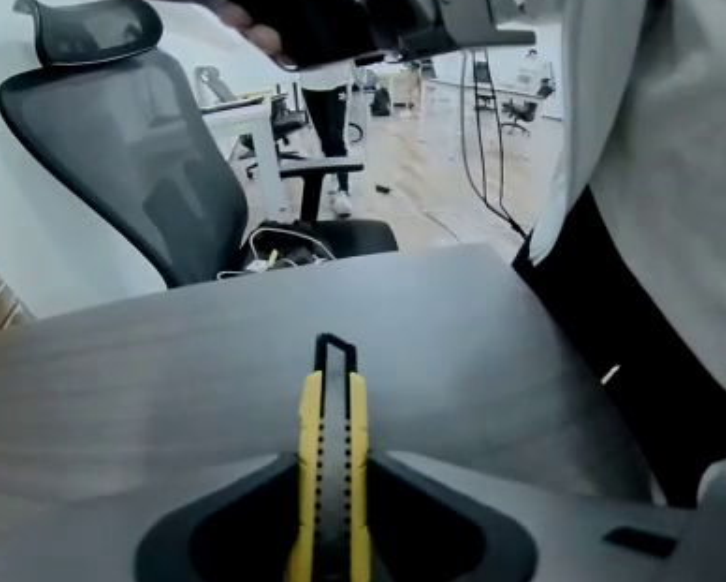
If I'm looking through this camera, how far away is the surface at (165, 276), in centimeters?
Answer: Looks like 45.8 centimeters.
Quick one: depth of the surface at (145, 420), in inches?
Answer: I'd say 4.7 inches.
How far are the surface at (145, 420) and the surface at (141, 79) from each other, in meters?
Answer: My estimate is 0.703 meters.
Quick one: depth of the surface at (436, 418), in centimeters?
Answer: It's 13.1 centimeters away.
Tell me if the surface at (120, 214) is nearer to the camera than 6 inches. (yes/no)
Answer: no
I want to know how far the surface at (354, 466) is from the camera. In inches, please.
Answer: I'd estimate 3.6 inches.
